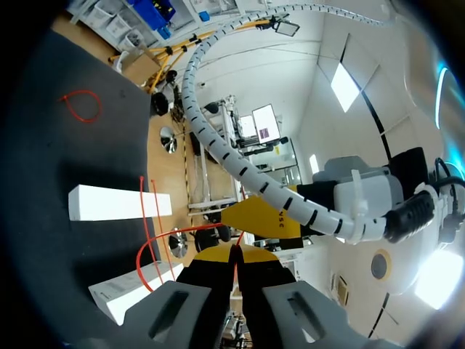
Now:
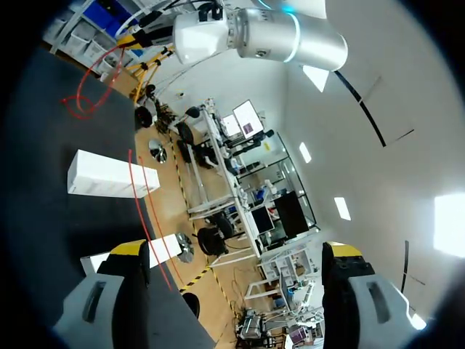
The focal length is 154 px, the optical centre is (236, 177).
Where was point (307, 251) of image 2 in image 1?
[296, 263]
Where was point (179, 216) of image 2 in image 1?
[179, 210]
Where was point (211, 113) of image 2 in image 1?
[229, 110]
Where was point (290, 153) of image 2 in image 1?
[299, 162]
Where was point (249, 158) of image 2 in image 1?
[258, 159]
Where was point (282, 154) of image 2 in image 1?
[290, 161]
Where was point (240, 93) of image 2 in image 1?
[263, 94]
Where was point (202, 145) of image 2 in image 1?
hidden
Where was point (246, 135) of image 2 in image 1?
[261, 140]
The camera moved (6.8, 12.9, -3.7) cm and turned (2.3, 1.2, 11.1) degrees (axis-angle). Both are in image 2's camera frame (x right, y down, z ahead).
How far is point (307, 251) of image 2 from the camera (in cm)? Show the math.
Match in image 1: (296, 263)
Lens distortion: too large to triangulate
Depth ~ 392.5 cm
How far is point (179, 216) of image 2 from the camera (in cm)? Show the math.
Match in image 1: (179, 210)
Lens distortion: too large to triangulate
Depth ~ 183.2 cm
